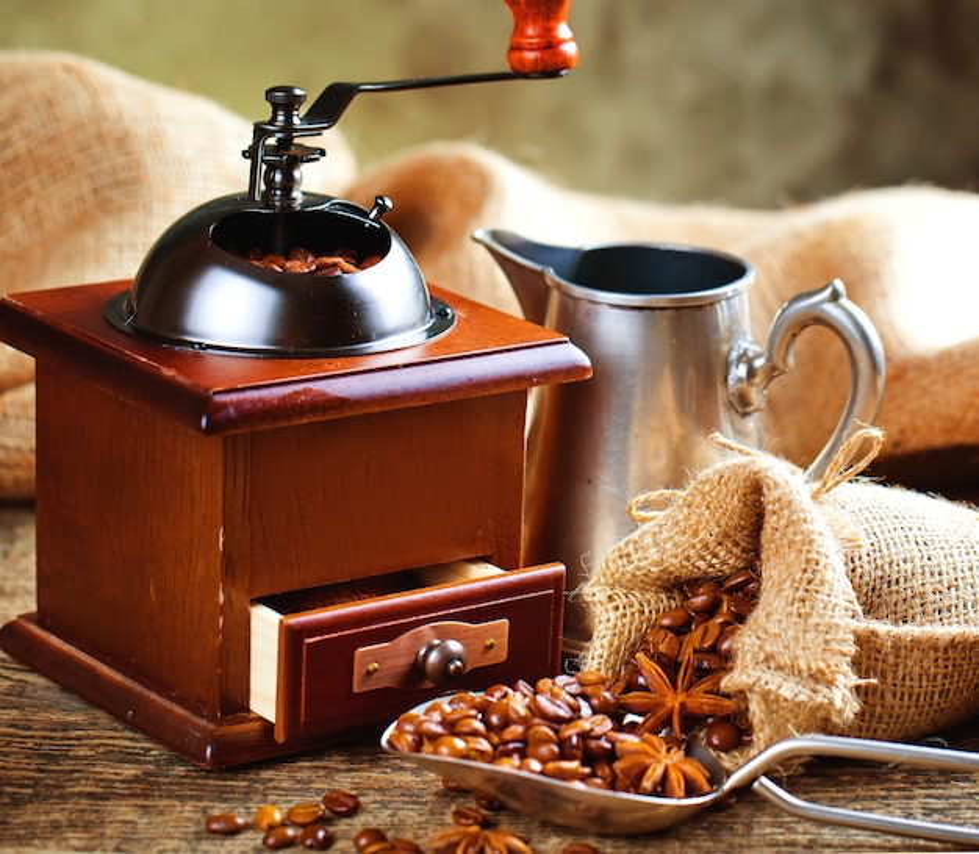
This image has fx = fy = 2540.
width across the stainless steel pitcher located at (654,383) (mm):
127
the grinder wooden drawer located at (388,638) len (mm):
97
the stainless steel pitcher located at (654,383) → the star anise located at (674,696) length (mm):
124
